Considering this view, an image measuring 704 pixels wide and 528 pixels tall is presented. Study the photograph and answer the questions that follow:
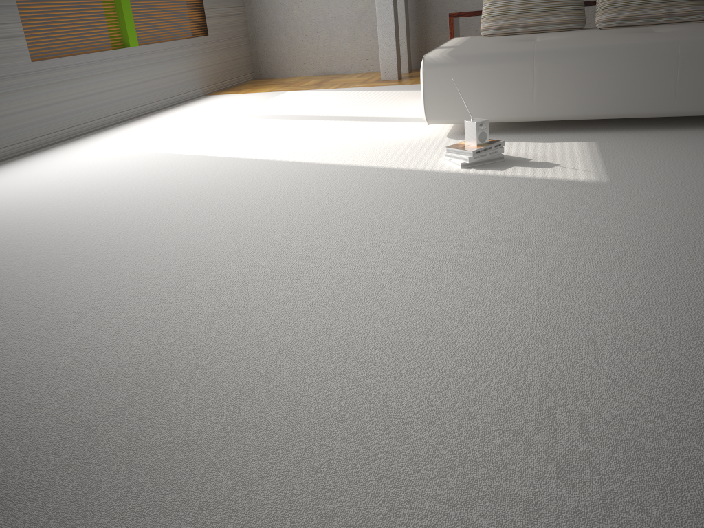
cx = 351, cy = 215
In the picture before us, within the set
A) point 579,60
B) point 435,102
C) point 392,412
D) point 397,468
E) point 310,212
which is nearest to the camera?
point 397,468

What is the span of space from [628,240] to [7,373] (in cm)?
200

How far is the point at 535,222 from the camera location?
237cm

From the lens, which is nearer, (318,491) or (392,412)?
(318,491)

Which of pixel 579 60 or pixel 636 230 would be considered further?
pixel 579 60

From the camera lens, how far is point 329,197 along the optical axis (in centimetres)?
293

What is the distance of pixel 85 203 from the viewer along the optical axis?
3.22 metres

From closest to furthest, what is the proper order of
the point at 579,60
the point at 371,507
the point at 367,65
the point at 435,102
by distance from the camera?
the point at 371,507
the point at 579,60
the point at 435,102
the point at 367,65

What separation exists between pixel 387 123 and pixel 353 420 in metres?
3.41

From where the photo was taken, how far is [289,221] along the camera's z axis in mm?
2658

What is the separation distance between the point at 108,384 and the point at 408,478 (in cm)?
84

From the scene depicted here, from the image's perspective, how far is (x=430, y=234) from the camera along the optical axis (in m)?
2.35

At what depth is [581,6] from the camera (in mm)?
4654

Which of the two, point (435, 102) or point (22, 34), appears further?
point (22, 34)

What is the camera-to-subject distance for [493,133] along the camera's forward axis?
3905 mm

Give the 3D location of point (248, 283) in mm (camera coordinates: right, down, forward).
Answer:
(-354, 233, 2080)

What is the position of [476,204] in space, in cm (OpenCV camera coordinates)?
(54, -5, 264)

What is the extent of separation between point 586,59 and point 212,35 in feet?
16.6

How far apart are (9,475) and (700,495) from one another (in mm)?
1353

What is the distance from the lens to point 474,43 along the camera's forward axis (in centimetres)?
435

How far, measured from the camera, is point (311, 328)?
1.75m

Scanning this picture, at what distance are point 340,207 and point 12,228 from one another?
1.59 meters

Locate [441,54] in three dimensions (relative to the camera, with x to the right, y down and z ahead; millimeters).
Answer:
(563, -1009, 3815)
